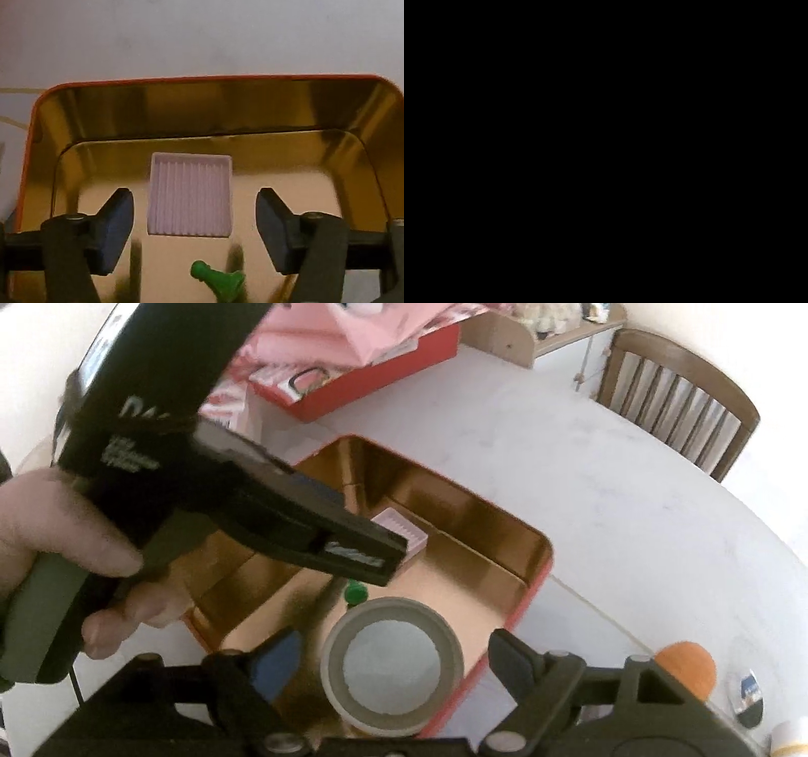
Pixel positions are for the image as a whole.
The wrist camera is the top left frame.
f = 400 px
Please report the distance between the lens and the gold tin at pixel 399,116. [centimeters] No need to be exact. 18 cm, roughly.
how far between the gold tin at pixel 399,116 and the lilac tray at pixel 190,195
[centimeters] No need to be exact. Around 11 cm, point to point.
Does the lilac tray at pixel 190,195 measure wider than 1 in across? Yes
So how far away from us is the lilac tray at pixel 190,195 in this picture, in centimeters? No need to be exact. About 19 cm from the camera.
